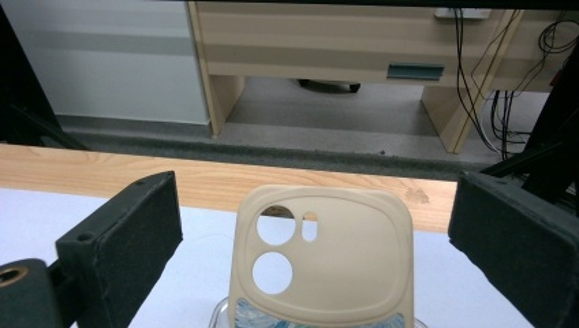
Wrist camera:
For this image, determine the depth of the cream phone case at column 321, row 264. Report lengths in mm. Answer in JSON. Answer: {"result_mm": 131}
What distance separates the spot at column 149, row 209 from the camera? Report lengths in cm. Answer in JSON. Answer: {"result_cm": 6.7}
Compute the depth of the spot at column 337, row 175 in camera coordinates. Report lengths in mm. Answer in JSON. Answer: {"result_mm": 353}
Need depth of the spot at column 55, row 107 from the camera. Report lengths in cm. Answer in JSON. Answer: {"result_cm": 154.0}
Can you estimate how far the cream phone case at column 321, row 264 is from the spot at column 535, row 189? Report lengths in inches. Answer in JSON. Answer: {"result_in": 50.1}
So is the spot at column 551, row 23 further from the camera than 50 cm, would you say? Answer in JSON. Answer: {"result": true}
